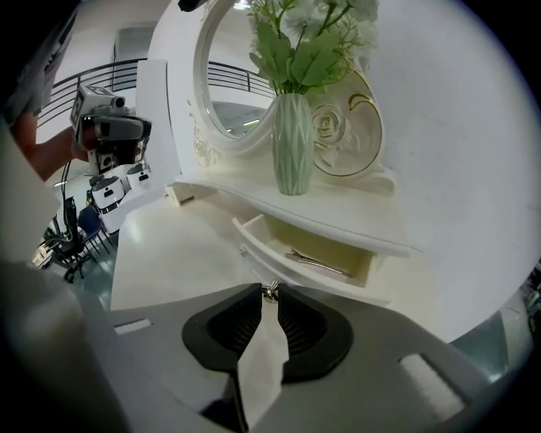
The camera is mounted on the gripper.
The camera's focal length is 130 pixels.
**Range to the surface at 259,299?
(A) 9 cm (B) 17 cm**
(A)

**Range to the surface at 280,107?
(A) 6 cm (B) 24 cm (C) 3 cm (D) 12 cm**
(D)

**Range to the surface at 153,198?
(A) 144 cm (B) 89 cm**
(B)

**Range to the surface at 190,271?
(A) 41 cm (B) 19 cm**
(B)

